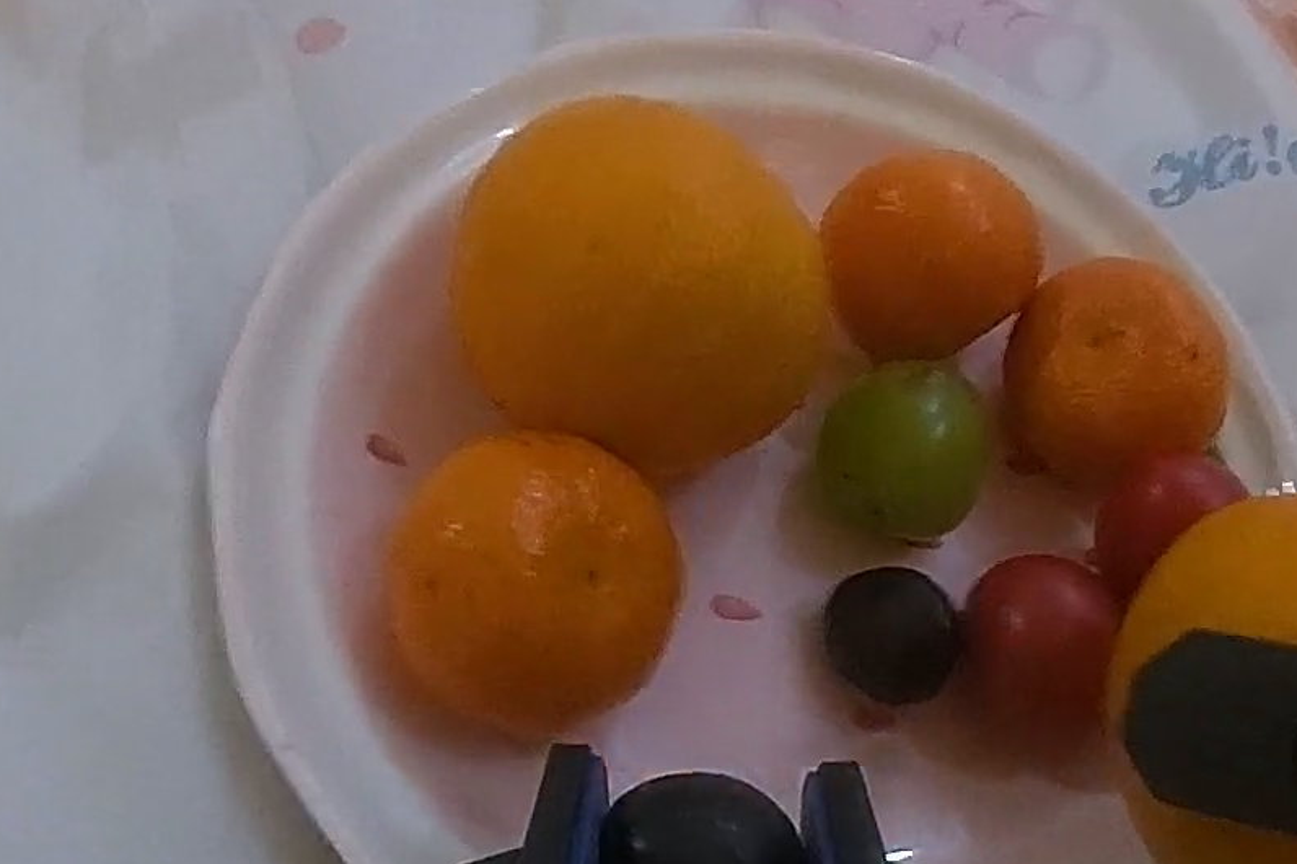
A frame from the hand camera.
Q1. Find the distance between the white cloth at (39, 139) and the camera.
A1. 16.8 centimeters.

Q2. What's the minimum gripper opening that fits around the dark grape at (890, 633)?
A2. 2.3 centimeters.

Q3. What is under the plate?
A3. A printed white cloth

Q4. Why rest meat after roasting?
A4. Resting helps the meat hold on to its juices when it is cut.

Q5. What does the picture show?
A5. A pale plate of round orange, green, red and dark fruits sits on a printed white cloth, with dark gripper parts at the edge.

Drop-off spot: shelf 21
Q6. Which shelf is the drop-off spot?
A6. The drop-off spot is shelf 21.

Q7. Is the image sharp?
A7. No, it looks somewhat soft and grainy, with dim lighting.

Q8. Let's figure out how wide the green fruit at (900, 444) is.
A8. 3.1 centimeters.

